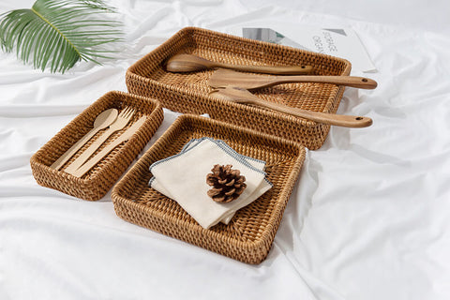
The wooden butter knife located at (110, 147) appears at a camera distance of 846 mm.
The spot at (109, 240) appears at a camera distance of 741 mm.
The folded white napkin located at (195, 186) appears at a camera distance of 765 mm.
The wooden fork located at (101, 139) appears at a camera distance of 860 mm.
